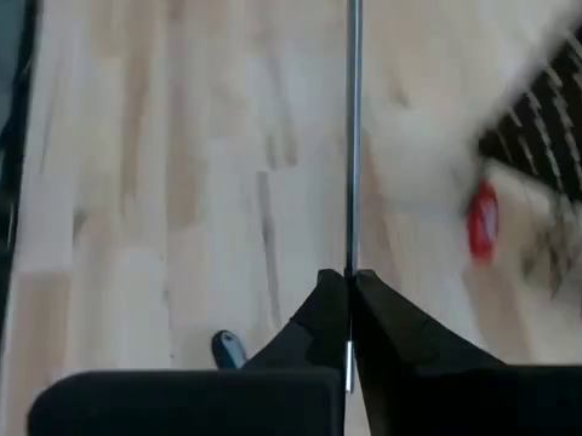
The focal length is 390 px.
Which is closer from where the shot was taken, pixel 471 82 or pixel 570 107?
pixel 570 107

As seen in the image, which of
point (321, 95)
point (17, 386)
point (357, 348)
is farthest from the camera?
point (321, 95)

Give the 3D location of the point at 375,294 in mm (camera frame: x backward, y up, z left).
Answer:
(-85, -17, -18)

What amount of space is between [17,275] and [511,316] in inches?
17.63

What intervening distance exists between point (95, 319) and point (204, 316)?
96 mm

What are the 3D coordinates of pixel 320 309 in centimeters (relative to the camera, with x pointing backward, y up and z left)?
(-7.8, -1.8, -0.6)

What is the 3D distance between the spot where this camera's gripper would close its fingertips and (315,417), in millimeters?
74

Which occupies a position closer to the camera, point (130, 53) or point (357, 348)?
point (357, 348)

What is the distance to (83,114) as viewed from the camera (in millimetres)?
429

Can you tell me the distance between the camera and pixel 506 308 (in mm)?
342

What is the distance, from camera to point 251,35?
46.3cm

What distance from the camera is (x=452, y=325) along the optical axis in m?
0.338

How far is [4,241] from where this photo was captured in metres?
0.363

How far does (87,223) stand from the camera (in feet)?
1.259

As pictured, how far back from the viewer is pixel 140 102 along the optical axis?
1.422 feet

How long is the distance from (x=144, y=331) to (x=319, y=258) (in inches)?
6.53

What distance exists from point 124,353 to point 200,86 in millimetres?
282

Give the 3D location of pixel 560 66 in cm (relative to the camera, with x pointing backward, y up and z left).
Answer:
(-28.1, 11.4, -20.2)

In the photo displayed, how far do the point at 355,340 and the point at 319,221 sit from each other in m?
0.291

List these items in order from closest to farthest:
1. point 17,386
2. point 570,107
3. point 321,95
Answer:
point 570,107
point 17,386
point 321,95

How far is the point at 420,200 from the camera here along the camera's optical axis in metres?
0.381

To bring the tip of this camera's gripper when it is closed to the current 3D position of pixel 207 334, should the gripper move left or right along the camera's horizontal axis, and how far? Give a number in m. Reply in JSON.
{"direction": "left", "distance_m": 0.088}

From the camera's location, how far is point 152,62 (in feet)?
1.486

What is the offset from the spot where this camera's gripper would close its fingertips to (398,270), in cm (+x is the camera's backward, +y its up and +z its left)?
(-24.9, -3.0, -8.3)

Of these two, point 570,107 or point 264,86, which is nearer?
point 570,107

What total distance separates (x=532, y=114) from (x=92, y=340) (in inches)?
16.63

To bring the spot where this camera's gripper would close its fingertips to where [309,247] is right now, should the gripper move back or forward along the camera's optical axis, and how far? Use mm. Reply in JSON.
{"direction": "forward", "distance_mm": 260}
